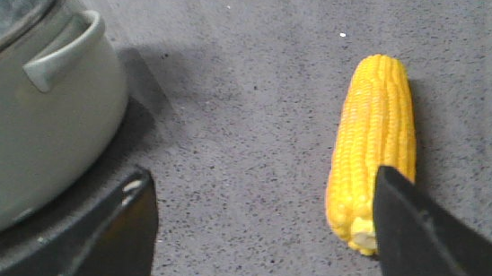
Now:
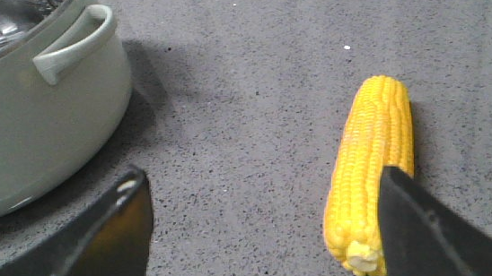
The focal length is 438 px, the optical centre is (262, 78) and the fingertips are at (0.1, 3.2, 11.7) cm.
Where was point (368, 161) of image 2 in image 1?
[367, 136]
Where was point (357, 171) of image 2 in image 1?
[356, 147]
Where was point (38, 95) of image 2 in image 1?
[30, 103]
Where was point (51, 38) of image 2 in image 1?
[40, 45]
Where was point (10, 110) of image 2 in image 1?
[3, 120]
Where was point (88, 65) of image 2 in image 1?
[80, 72]
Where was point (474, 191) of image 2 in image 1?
[480, 160]
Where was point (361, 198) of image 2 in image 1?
[361, 173]
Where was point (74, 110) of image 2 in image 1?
[70, 117]
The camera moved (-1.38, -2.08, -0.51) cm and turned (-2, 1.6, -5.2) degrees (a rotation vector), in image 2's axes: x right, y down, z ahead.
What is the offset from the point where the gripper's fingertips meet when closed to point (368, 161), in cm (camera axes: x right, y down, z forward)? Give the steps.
Match in image 1: (367, 136)
Lens distortion: small
Corrected for the turn = (367, 136) rotated by (2, -1.6, 5.2) degrees = (349, 129)
Shift in y = 129 - 161 = -32 px
Pixels from centre = 129 - 78 = 51 px
Depth = (focal length * move down - pixels from centre * move ahead) / shift = (438 * (-2.08) - 51 * (-0.51)) / (-32) = (-911.04 - (-26.01)) / (-32) = -885.03 / (-32) = 27.7 cm
Right of the camera = (x - centre x) * depth / focal length = (368 - 262) * 27.7 / 438 = 6.7 cm
Down from the camera = (y - centre y) * depth / focal length = (161 - 78) * 27.7 / 438 = 5.2 cm
Offset = (right, down, depth) - fingertips = (6.7, 5.2, 27.7) - (0.1, 3.2, 11.7) = (6.6, 2.0, 16.0) cm
Between the fingers? no
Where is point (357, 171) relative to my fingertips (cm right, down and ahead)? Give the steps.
Match in image 1: (356, 147)
Lens distortion: small
Corrected for the turn = (356, 147) rotated by (2, -1.6, 5.2) degrees = (337, 139)
Shift in y = 139 - 171 = -32 px
Pixels from centre = 139 - 78 = 61 px
Depth = (focal length * move down - pixels from centre * move ahead) / shift = (438 * (-2.08) - 61 * (-0.51)) / (-32) = (-911.04 - (-31.11)) / (-32) = -879.93 / (-32) = 27.5 cm
Right of the camera = (x - centre x) * depth / focal length = (357 - 262) * 27.5 / 438 = 6.0 cm
Down from the camera = (y - centre y) * depth / focal length = (171 - 78) * 27.5 / 438 = 5.8 cm
Offset = (right, down, depth) - fingertips = (6.0, 5.8, 27.5) - (0.1, 3.2, 11.7) = (5.9, 2.6, 15.8) cm
Between the fingers? no
